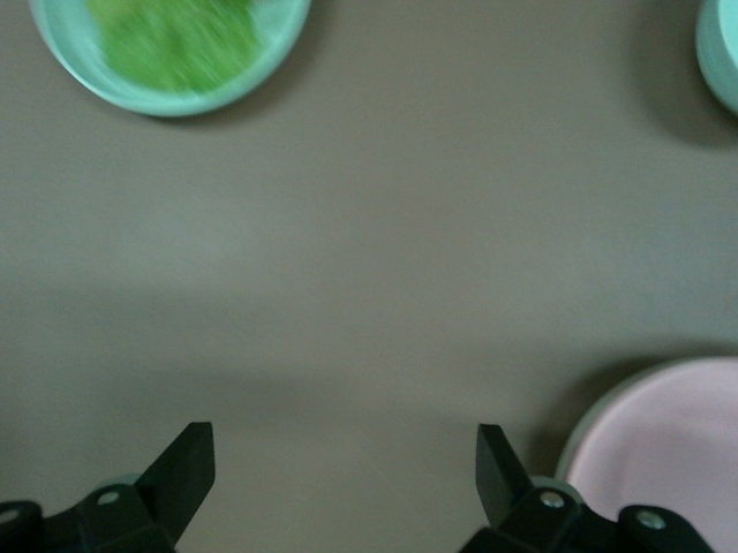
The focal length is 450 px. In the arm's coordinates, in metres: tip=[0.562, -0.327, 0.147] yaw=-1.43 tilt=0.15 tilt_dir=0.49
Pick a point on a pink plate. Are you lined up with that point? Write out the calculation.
Pink plate: at (657, 444)
Where the gripper would land: (370, 380)
Error right in the picture ~ 0.184 m
Error up in the picture ~ -0.038 m
Picture right, in the arm's axes = (cos(yaw), sin(yaw)) = (cos(-1.43), sin(-1.43)) = (0.140, -0.990)
Picture up, in the arm's axes = (-sin(yaw), cos(yaw)) = (0.990, 0.140)
Move = error right * picture right + error up * picture up = 0.184 * (0.140, -0.990) + (-0.038) * (0.990, 0.140) = (-0.012, -0.187) m
Target = tip + move = (0.562, -0.327) + (-0.012, -0.187) = (0.550, -0.514) m
Distance to move = sqrt((-0.012)**2 + (-0.187)**2) = 0.187 m
Lined up (within 0.02 m)? 0.187 >= 0.02, so no
